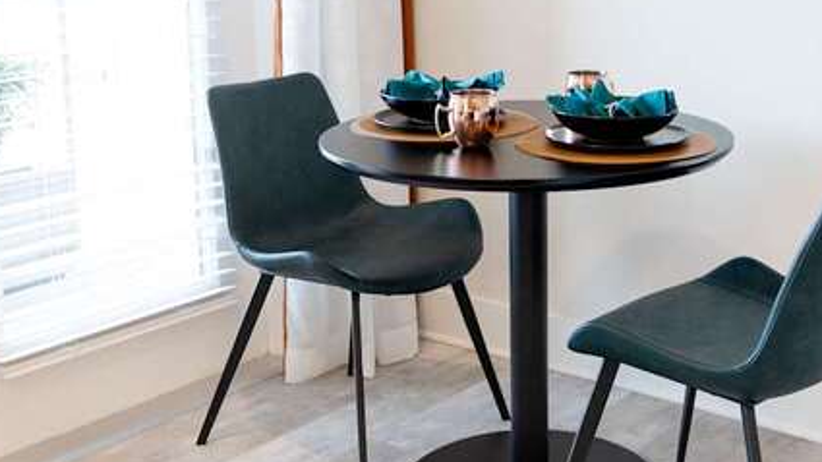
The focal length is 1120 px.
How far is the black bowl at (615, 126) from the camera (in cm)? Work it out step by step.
Endpoints: (553, 115), (675, 116)
True span ≈ 21.5 cm
Span in pixels = √((675 − 553)² + (116 − 115)²) = 122 px
Distance = focal length × true span ÷ span in pixels = 1120 × 21.5 ÷ 122 = 197.4 cm
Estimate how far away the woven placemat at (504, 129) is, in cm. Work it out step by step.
Endpoints: (353, 130), (538, 126)
True span ≈ 35.9 cm
Span in pixels = √((538 − 353)² + (130 − 126)²) = 185 px
Distance = focal length × true span ÷ span in pixels = 1120 × 35.9 ÷ 185 = 217.3 cm
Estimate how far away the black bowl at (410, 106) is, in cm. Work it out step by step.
Endpoints: (381, 99), (439, 102)
True span ≈ 11.2 cm
Span in pixels = √((439 − 381)² + (102 − 99)²) = 58 px
Distance = focal length × true span ÷ span in pixels = 1120 × 11.2 ÷ 58 = 216.3 cm
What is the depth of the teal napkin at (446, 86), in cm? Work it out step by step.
Endpoints: (383, 85), (505, 85)
True span ≈ 23.4 cm
Span in pixels = 505 − 383 = 122 px
Distance = focal length × true span ÷ span in pixels = 1120 × 23.4 ÷ 122 = 214.8 cm
